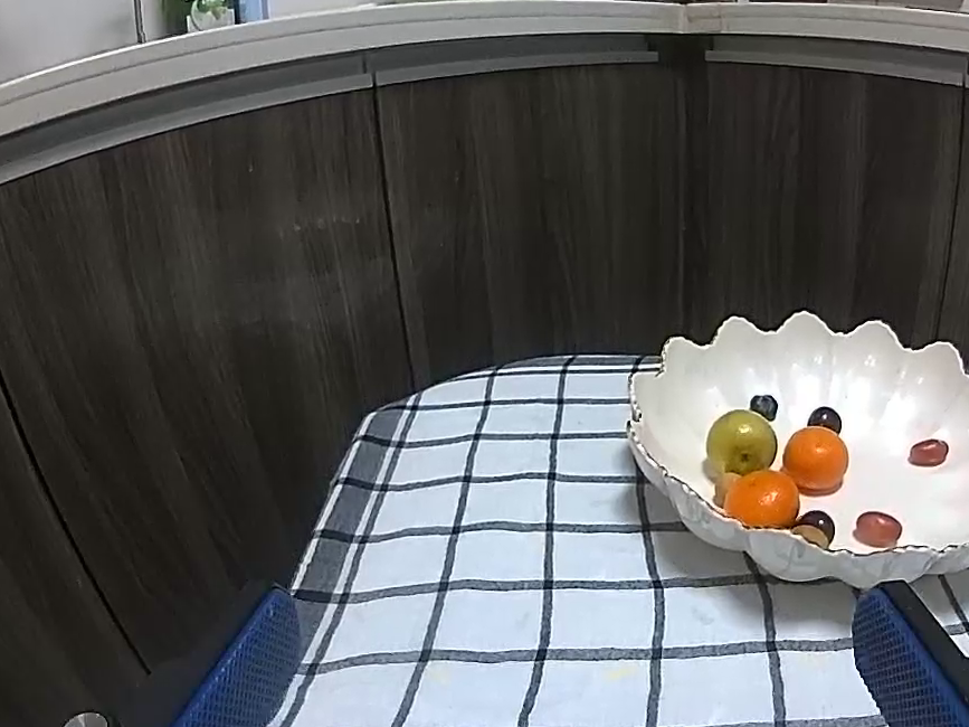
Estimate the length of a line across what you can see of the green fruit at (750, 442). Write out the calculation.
Actual size ≈ 4.8 cm
Opposite edges: (706, 442), (777, 442)
Size in the image = 777 - 706 = 71 px
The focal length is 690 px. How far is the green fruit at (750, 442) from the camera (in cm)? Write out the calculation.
Depth = focal length · actual size / size in the image = 690 · 4.8 / 71 = 46.6 cm
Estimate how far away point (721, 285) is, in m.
0.936
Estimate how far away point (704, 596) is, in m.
0.378
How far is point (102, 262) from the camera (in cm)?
46.4
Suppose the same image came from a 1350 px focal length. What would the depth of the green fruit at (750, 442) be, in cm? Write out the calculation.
Depth = focal length · actual size / size in the image = 1350 · 4.8 / 71 = 91.3 cm
